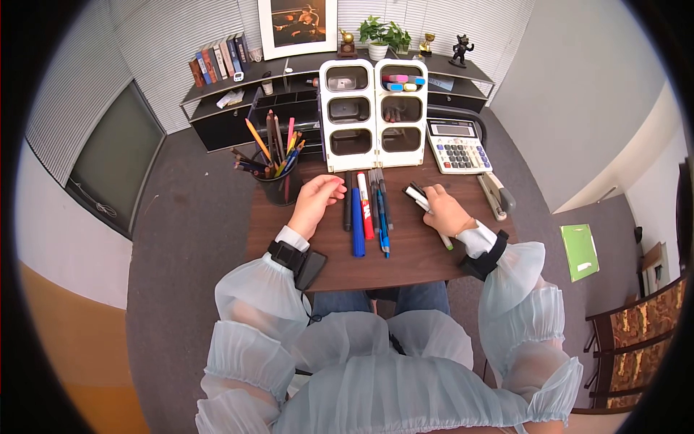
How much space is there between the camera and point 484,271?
0.34m

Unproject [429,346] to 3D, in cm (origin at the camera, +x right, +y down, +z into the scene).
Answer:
(17.6, 31.9, 44.5)

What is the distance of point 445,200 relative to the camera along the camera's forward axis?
37.0 centimetres

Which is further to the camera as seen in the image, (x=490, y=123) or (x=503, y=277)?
(x=490, y=123)

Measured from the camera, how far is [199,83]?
0.99 metres

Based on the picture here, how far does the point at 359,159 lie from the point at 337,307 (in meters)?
0.38

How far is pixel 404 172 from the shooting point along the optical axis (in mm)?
477

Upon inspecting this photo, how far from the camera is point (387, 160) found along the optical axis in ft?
1.52

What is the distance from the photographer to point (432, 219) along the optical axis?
1.278 ft

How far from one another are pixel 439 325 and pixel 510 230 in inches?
11.62

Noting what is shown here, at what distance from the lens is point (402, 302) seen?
621 mm

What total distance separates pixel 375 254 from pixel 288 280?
162 millimetres

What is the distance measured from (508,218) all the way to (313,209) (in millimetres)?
443

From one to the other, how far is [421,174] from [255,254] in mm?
388

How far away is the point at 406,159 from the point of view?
0.46 meters

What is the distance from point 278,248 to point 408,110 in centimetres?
41.6

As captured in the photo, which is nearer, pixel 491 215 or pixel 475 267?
pixel 475 267

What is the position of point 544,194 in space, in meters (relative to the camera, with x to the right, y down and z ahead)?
(1.479, -0.150, 1.265)

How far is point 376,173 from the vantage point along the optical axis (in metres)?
0.47

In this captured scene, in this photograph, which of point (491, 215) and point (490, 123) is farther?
point (490, 123)

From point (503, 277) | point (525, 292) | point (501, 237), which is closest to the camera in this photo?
point (525, 292)

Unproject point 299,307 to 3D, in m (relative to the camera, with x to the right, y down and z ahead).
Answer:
(-0.090, 0.149, 0.324)

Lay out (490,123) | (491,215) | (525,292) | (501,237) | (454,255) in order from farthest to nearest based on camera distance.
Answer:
(490,123) > (491,215) > (454,255) > (501,237) > (525,292)
